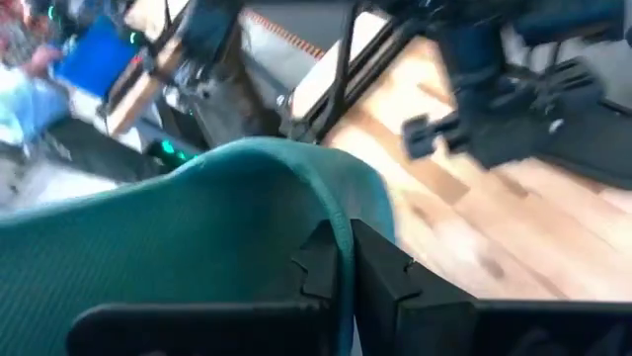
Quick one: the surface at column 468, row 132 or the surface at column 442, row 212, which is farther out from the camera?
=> surface at column 442, row 212
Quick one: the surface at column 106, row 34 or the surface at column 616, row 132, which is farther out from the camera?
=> surface at column 106, row 34
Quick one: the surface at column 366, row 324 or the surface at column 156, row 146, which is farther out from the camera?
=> surface at column 156, row 146
